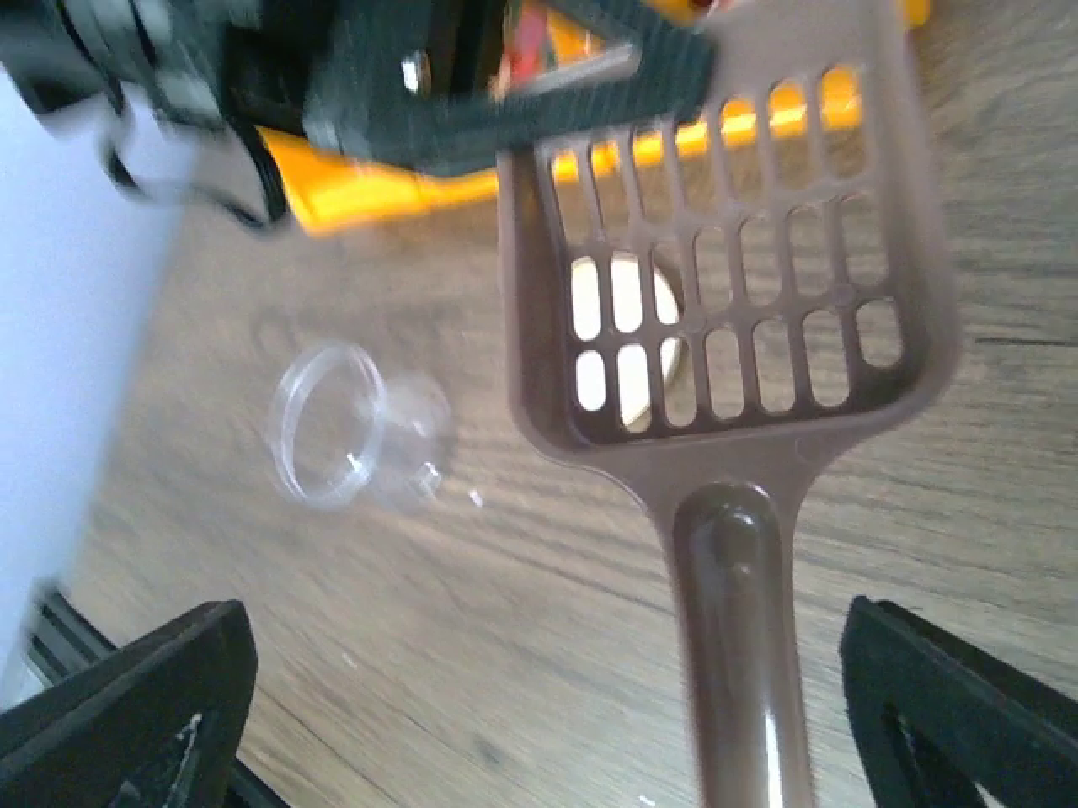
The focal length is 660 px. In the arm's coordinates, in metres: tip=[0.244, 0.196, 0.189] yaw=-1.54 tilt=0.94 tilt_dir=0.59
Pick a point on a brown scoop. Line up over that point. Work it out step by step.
Brown scoop: at (720, 483)
Where the gripper would land: (839, 626)
Offset right in the image ≈ 0.015 m, after correcting for the viewing angle (in raw pixels, the point is left of the landing spot)
Offset up in the image ≈ 0.027 m
Image right, in the arm's axes = (cos(yaw), sin(yaw)) = (cos(-1.54), sin(-1.54)) = (0.031, -1.000)
Image up, in the arm's axes = (-sin(yaw), cos(yaw)) = (1.000, 0.031)
Move = offset right × image right + offset up × image up = 0.015 × (0.031, -1.000) + 0.027 × (1.000, 0.031) = (0.027, -0.014) m
Target = tip + move = (0.244, 0.196) + (0.027, -0.014) = (0.271, 0.182) m
Length of the move = √(0.027² + (-0.014)²) = 0.030 m
Lined up to begin with (within 0.02 m)? 0.030 ≥ 0.02, so no
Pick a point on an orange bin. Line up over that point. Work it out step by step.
Orange bin: at (334, 192)
Where the gripper would land: (839, 626)
Offset right in the image ≈ -0.254 m
Offset up in the image ≈ 0.256 m
Image right, in the arm's axes = (cos(yaw), sin(yaw)) = (cos(-1.54), sin(-1.54)) = (0.031, -1.000)
Image up, in the arm's axes = (-sin(yaw), cos(yaw)) = (1.000, 0.031)
Move = offset right × image right + offset up × image up = -0.254 × (0.031, -1.000) + 0.256 × (1.000, 0.031) = (0.248, 0.262) m
Target = tip + move = (0.244, 0.196) + (0.248, 0.262) = (0.492, 0.458) m
Length of the move = √(0.248² + 0.262²) = 0.361 m
Lined up to begin with (within 0.02 m)? 0.361 ≥ 0.02, so no
